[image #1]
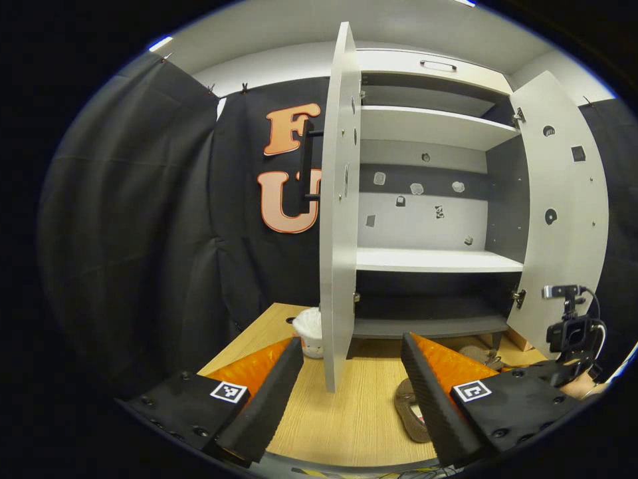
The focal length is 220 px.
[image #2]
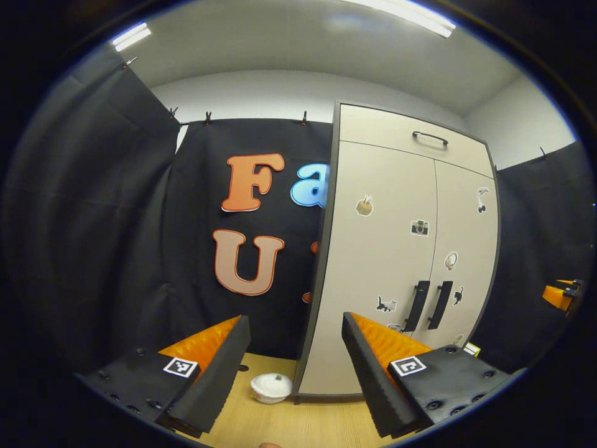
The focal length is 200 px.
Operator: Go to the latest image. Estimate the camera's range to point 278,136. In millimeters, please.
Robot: Roughly 734 mm
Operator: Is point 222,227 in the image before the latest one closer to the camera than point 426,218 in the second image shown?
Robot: No
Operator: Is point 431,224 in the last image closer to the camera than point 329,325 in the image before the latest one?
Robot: No
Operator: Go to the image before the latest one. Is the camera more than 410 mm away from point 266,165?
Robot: Yes
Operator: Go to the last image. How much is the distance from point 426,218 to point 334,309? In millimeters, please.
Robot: Roughly 264 mm
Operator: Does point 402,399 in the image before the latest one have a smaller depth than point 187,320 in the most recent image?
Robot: Yes
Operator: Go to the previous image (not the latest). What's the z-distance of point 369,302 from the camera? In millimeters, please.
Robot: Roughly 660 mm
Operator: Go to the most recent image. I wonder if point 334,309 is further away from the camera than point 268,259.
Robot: No
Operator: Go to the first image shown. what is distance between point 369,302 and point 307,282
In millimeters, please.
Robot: Roughly 422 mm
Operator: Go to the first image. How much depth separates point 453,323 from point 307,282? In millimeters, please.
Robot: Roughly 557 mm
